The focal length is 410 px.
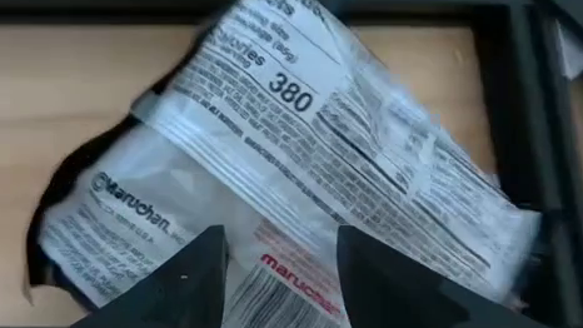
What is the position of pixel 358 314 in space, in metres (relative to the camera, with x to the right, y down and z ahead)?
(0.014, 0.033, 0.090)

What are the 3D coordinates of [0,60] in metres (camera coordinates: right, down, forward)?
(-0.104, -0.037, 0.134)

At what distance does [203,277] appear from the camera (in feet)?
0.241

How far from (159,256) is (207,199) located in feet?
0.069

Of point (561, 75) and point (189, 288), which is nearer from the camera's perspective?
point (189, 288)

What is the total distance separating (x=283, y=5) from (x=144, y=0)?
53 millimetres

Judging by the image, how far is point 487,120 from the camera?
0.180 m

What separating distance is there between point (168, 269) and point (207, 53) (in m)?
0.068

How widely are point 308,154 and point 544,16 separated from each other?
12.5cm

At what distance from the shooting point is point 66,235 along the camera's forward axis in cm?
11.0

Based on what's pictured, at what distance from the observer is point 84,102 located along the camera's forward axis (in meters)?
0.140

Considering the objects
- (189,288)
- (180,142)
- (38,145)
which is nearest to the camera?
(189,288)

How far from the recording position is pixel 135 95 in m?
0.146

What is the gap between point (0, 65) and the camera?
0.439 feet

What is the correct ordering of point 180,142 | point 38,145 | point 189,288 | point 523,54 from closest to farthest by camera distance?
point 189,288, point 180,142, point 38,145, point 523,54

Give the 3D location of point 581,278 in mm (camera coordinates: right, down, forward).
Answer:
(106, 42, 160)

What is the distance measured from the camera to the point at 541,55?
0.572 feet

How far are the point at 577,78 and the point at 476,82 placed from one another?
0.050 metres

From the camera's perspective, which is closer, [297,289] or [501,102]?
[297,289]

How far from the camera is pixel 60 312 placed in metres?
0.127

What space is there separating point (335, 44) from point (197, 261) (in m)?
0.082

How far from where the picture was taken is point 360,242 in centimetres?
9.5

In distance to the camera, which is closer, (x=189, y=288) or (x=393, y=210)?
(x=189, y=288)
